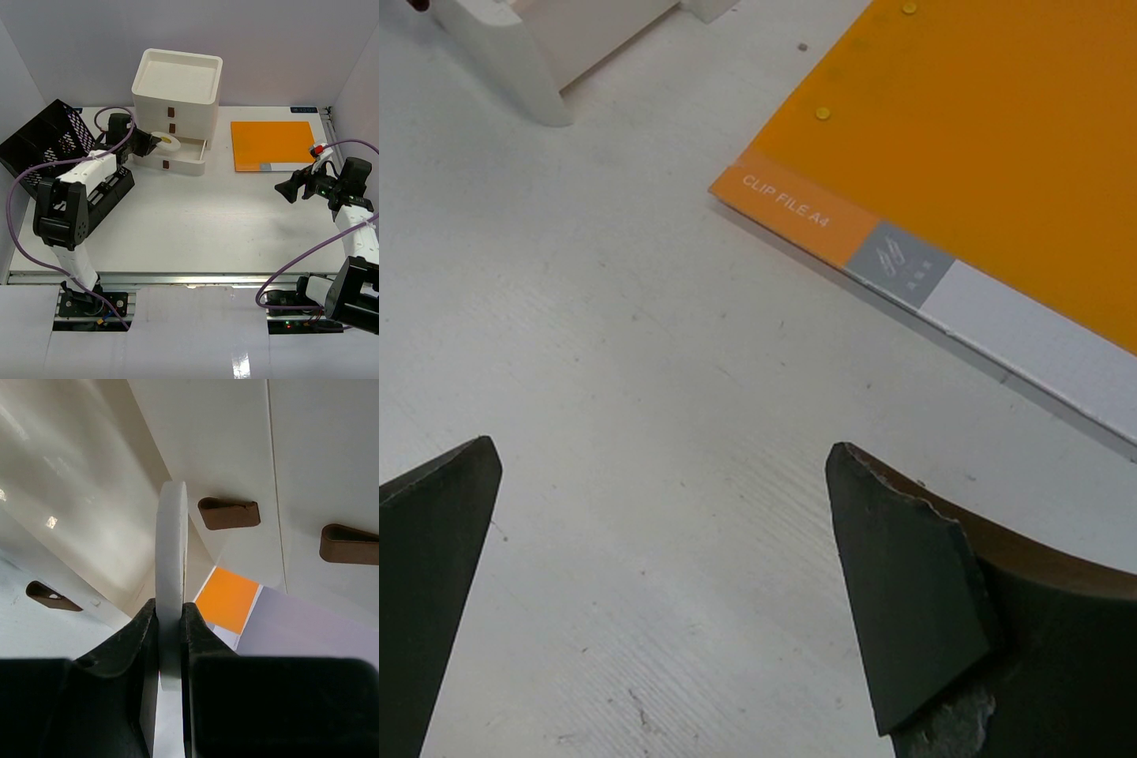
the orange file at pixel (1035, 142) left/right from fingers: 183 mm right
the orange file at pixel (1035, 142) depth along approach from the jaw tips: 215 mm
